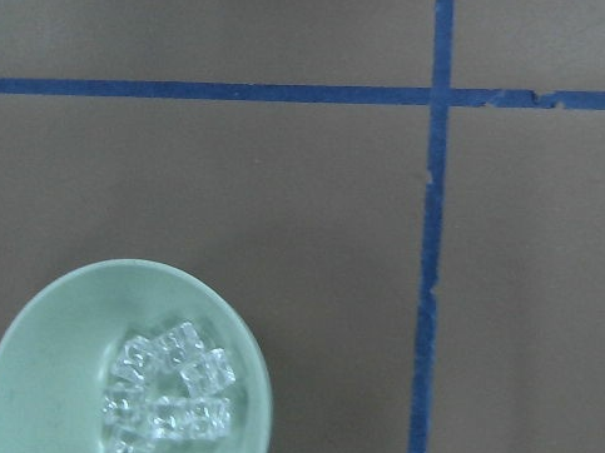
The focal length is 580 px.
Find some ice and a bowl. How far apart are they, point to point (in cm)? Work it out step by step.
Ice: pixel (208, 374), depth ≈ 30.3 cm
Bowl: pixel (49, 372), depth ≈ 28.8 cm
Difference in the image plane ≈ 7.6 cm
Depth difference = 30.3 - 28.8 = 1.5 cm
Straight-line distance = sqrt(difference in the image plane^2 + depth difference^2) = sqrt(7.6^2 + 1.5^2) = 7.7 cm
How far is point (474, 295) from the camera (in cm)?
29.3
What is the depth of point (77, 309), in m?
0.285
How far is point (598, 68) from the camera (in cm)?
29.9
